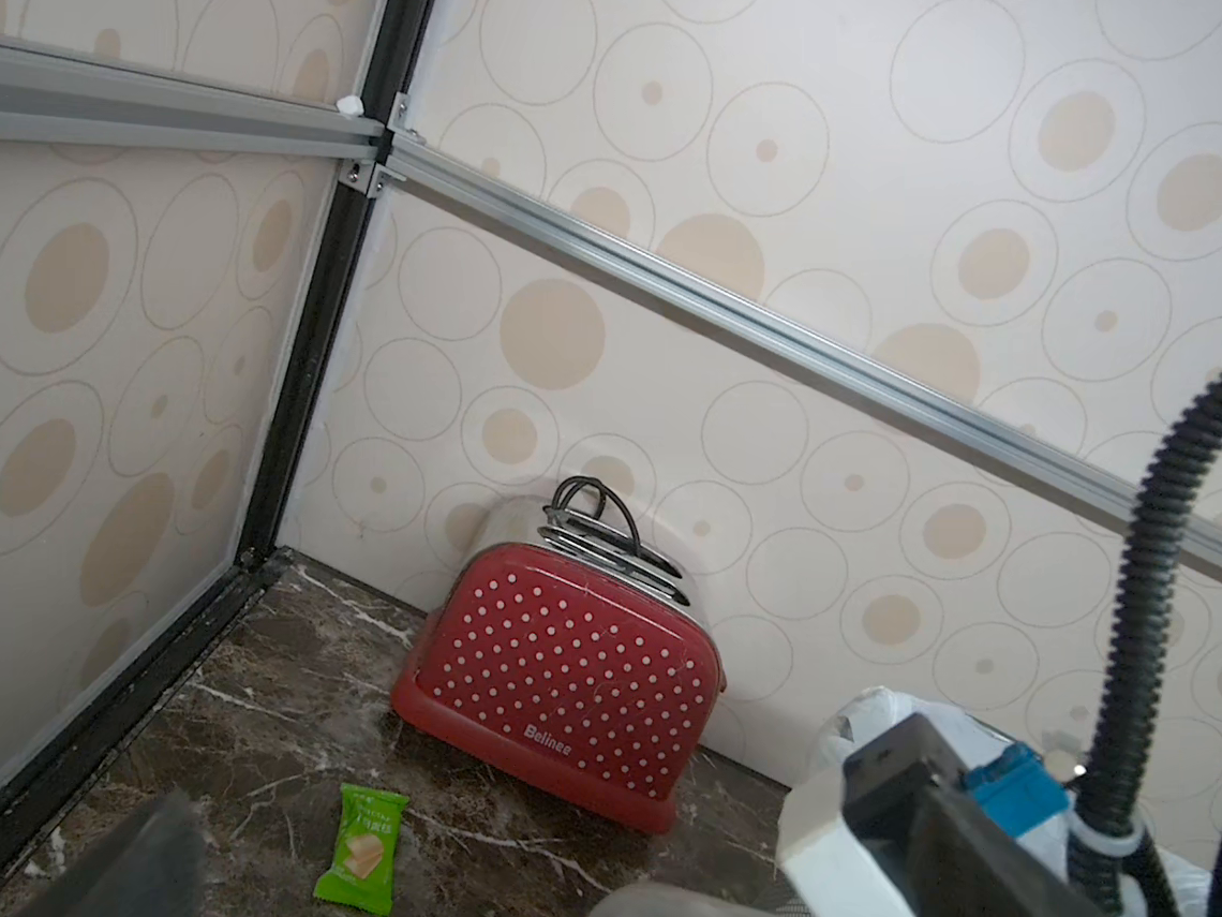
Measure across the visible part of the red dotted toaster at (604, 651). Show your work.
Real size ~ 24.1 cm
Edge pixels: (458, 579), (712, 705)
Size in pixels = sqrt((712 - 458)**2 + (705 - 579)**2) = 284 px
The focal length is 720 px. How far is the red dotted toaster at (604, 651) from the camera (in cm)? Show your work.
Distance = focal length * real size / size in pixels = 720 * 24.1 / 284 = 61.1 cm
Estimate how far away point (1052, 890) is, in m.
0.07
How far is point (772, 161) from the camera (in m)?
0.64
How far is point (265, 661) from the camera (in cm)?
64.6
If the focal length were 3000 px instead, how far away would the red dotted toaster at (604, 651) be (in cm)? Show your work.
Distance = focal length * real size / size in pixels = 3000 * 24.1 / 284 = 254.6 cm
